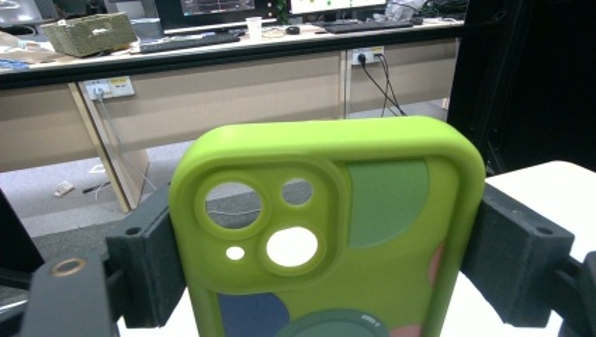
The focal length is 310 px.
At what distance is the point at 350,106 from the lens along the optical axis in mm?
1651

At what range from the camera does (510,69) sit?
3.821 feet

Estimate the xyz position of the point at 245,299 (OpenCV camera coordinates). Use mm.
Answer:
(-14, 35, 82)

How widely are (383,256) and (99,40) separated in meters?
1.629

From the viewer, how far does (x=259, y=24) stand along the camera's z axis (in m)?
1.429

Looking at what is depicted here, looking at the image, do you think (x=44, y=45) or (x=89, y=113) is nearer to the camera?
(x=89, y=113)

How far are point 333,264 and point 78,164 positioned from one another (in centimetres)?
249.9

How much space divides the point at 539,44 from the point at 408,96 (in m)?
0.671

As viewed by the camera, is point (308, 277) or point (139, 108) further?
point (139, 108)

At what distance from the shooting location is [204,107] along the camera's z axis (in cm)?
147.0

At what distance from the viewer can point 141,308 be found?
0.068 metres

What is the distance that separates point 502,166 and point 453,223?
149.1cm

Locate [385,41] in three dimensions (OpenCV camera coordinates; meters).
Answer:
(0.301, -0.435, 1.034)

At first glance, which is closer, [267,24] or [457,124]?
[457,124]

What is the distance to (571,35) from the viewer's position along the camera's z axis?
3.254ft

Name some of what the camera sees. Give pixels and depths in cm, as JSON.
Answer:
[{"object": "lime-green phone case", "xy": [331, 232], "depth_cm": 7.5}]

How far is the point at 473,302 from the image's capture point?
0.310 metres

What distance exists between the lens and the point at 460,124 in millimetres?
1335
